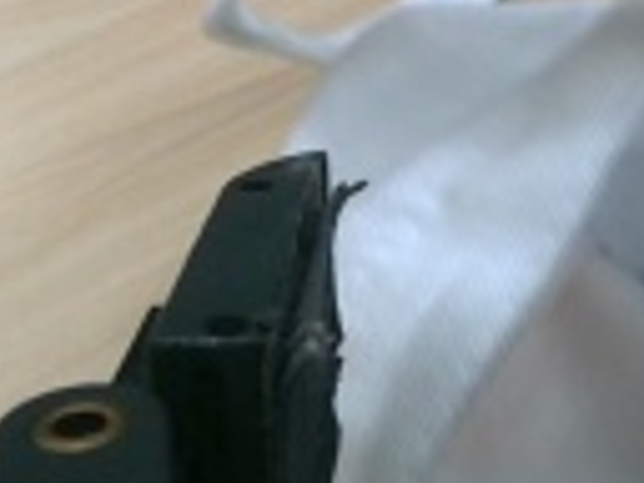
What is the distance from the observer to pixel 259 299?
0.080 meters

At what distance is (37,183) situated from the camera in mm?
283

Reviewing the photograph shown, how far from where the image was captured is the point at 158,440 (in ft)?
0.231

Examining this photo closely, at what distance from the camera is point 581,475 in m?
0.212

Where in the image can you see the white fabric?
(500,163)

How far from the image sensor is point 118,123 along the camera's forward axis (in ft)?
0.971

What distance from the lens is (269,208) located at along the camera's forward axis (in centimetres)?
9.5

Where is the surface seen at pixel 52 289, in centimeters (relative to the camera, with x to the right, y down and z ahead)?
(-6.1, 1.1, 26.2)

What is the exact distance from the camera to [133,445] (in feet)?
0.229

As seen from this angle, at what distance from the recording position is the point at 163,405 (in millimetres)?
75
